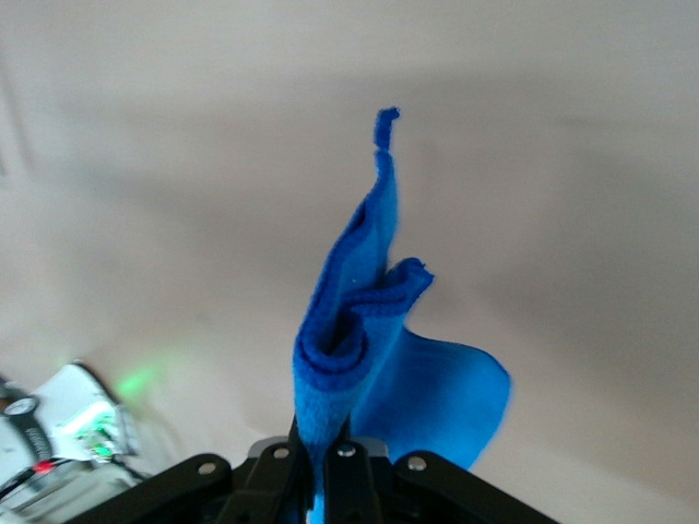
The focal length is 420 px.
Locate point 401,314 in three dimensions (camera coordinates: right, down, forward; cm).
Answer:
(1.8, 1.9, 15.4)

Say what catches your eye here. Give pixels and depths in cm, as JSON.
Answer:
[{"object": "towel", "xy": [360, 317], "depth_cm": 14.1}]

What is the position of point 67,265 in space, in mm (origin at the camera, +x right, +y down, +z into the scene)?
(-497, 4, 730)

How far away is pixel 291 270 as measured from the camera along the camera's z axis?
0.457m

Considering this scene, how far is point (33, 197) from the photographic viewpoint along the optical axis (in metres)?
0.698

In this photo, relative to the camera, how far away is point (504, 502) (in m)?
0.094

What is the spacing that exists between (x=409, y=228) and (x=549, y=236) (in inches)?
4.40

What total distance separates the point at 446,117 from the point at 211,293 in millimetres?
372

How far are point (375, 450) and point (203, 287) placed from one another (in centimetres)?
46.6

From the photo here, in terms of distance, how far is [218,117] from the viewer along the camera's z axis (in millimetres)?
424

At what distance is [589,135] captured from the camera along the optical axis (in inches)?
10.71

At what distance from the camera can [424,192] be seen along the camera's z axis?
0.345 m

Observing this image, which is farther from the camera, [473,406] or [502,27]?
[502,27]

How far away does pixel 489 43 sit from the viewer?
11.02 inches

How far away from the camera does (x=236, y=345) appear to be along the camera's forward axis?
0.560m

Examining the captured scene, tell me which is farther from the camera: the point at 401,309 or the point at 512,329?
the point at 512,329

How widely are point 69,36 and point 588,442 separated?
69.0cm

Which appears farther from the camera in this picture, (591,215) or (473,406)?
(591,215)
